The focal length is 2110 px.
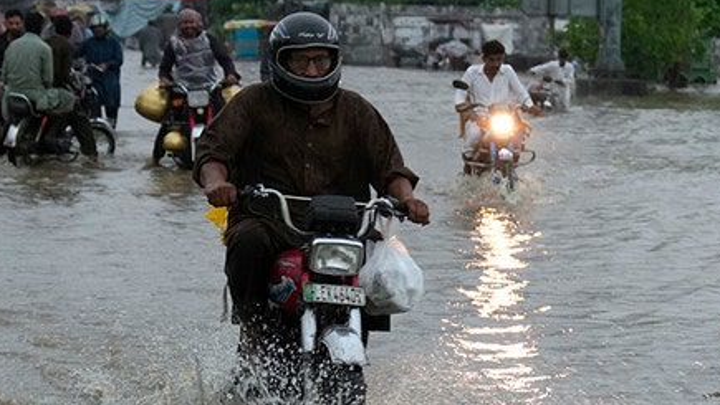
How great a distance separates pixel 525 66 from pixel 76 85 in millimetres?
47773

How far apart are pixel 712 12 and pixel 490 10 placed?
1113cm

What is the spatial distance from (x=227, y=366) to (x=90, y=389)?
3.05ft

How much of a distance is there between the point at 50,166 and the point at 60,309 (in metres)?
10.1

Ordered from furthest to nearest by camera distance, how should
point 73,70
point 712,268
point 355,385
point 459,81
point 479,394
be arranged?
point 73,70 → point 459,81 → point 712,268 → point 479,394 → point 355,385

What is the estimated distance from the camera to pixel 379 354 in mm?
10012

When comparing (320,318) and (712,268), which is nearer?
(320,318)

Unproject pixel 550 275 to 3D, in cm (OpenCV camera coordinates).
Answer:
(120, 46, 1342)

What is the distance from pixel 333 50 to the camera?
728cm

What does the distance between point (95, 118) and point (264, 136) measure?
15.9 metres

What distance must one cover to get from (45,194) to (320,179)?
11116mm

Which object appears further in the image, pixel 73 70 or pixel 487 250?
pixel 73 70

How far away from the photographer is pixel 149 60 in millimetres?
58039

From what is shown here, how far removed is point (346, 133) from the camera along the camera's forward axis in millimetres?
7314

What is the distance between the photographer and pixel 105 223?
51.8 feet

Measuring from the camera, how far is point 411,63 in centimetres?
7436

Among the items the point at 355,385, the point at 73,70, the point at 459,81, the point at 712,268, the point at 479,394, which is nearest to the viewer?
the point at 355,385

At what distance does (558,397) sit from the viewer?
8928 millimetres

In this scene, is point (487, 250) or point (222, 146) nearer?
point (222, 146)

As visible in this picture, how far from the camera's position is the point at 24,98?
2063 centimetres

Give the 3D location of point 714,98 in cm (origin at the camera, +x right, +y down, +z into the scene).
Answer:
(792, -233, 4817)

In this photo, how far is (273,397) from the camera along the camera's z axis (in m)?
6.96

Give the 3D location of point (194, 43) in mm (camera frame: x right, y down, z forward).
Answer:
(-1599, -1538, 20422)
